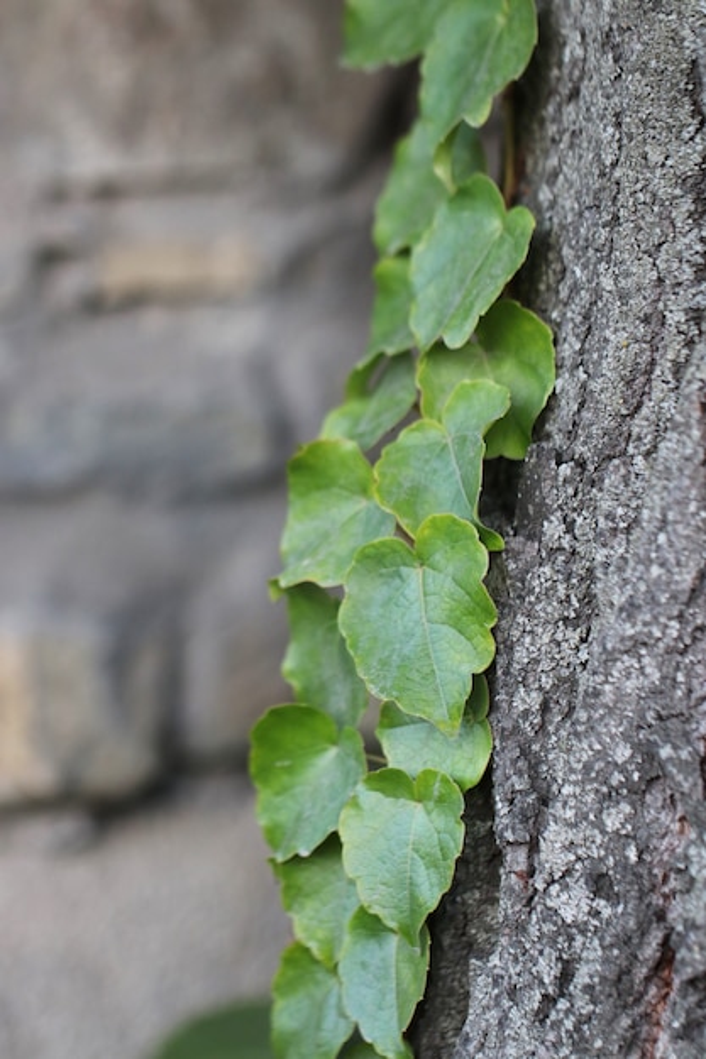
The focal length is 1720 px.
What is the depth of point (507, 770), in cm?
47.9
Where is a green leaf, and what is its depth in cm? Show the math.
Location: (422, 618)
Edges: (419, 716), (429, 518)
Apparent size = √((429 − 419)² + (716 − 518)²) = 198 px
True size ≈ 5.5 cm
Depth = focal length × true size / apparent size = 1720 × 5.5 / 198 = 47.8 cm
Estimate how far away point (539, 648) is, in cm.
47.8
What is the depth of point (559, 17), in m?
0.504
